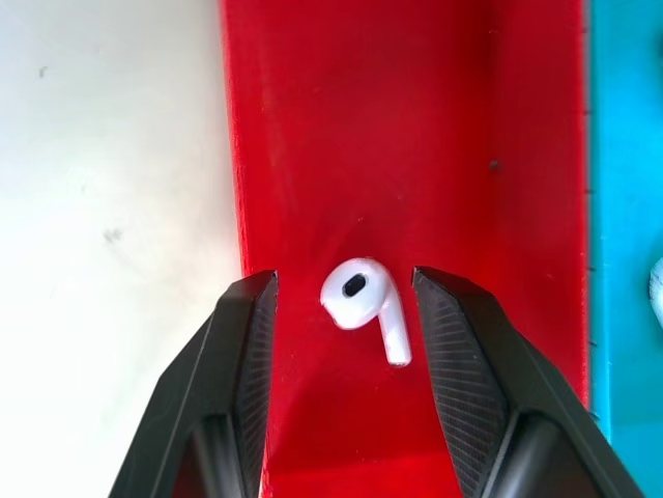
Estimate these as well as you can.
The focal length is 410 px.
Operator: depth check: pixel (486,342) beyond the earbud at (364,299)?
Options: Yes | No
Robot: No
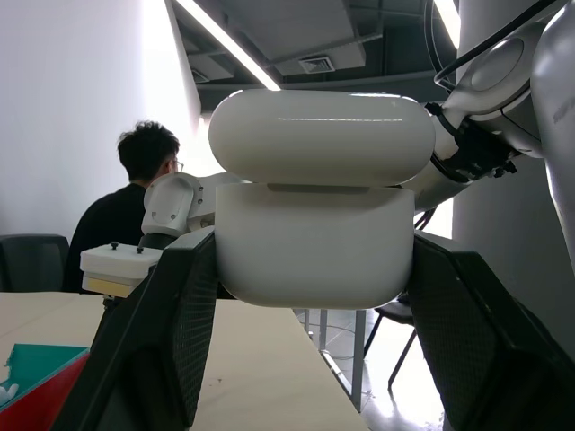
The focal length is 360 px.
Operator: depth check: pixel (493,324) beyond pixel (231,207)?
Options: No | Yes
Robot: No
